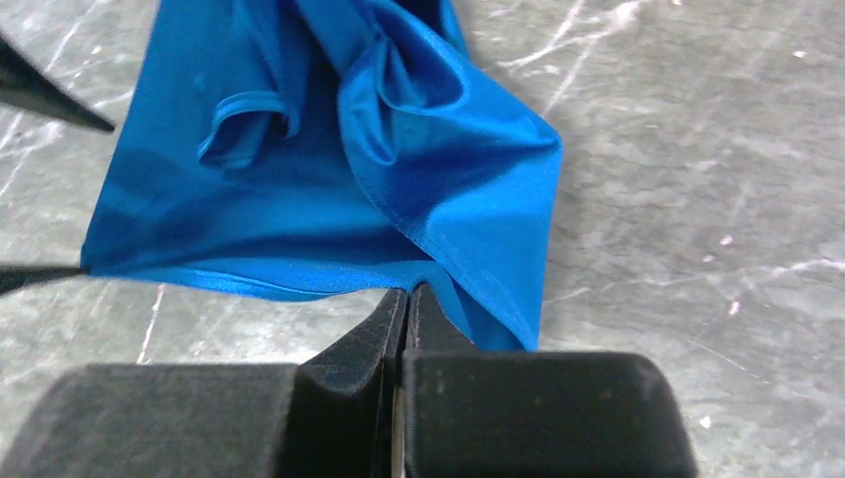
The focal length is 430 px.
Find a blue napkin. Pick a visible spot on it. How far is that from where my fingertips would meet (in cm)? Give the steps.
Where the fingertips would meet: at (413, 291), depth ≈ 14.9 cm
Blue napkin: at (336, 168), depth ≈ 27.0 cm
Ahead = object depth − fingertip depth = 27.0 − 14.9 = 12.1 cm
Right of the fingertips ≈ -5.3 cm
Down from the fingertips ≈ -6.1 cm
Total distance = √(ahead² + right² + down²) = √(12.1² + (-5.3)² + (-6.1)²) = 14.6 cm
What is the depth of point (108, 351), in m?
0.281
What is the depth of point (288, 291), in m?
0.264
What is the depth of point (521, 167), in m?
0.257
